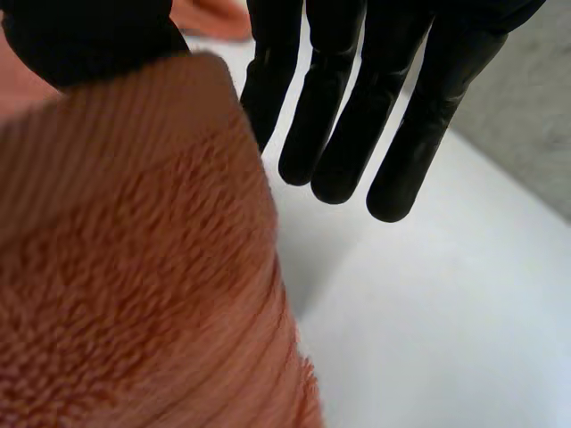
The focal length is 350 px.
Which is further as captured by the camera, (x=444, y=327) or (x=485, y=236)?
(x=485, y=236)

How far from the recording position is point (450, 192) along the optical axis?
0.384m

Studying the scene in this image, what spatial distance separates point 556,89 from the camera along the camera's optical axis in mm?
481

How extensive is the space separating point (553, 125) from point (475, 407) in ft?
1.542

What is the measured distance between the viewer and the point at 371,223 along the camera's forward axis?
0.271 meters

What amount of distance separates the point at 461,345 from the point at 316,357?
11.1 cm

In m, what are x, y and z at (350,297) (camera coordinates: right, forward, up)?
(0.041, 0.210, -0.052)

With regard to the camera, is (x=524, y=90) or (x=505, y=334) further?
(x=524, y=90)

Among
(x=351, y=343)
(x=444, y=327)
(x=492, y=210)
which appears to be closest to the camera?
(x=351, y=343)

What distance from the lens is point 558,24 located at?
46.1 cm

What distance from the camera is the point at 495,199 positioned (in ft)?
1.442

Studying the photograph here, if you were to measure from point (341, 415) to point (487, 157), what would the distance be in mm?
529

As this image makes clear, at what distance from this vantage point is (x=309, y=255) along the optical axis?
0.219 m

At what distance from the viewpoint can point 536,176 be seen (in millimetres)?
527

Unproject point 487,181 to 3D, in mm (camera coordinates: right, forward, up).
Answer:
(278, 474, 40)

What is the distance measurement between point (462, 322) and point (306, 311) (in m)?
0.124

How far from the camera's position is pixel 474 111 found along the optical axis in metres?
0.550
